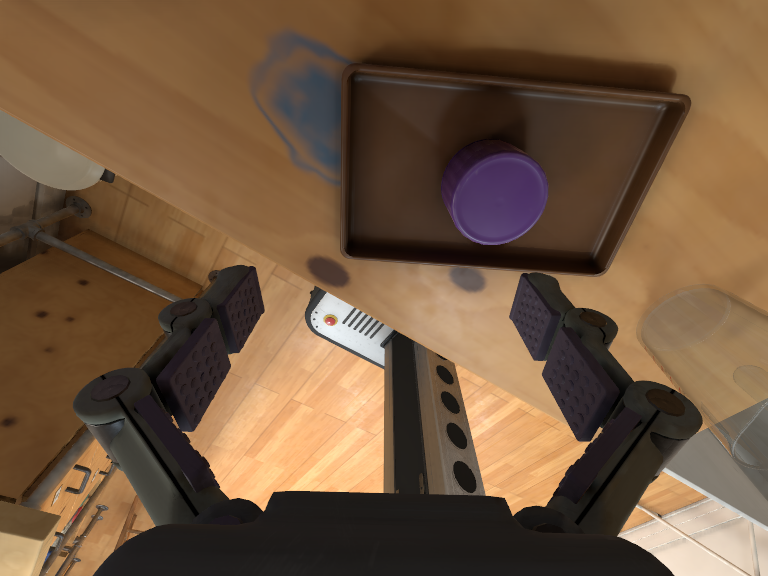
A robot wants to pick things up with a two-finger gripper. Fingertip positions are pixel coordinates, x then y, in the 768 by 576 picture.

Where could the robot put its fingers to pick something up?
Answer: [[441, 227], [536, 139]]

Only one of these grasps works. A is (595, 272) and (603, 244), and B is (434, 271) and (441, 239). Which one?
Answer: B

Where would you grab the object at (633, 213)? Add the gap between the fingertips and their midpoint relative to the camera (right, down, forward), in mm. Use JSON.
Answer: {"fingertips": [[508, 108], [521, 55]], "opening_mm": 26, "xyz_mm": [76, -120, 193]}

